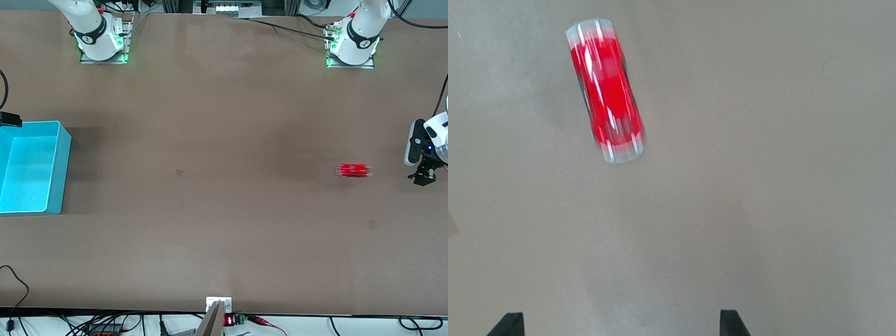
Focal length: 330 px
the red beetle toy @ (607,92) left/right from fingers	left 2.3 centimetres
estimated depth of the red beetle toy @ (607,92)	29.3 centimetres
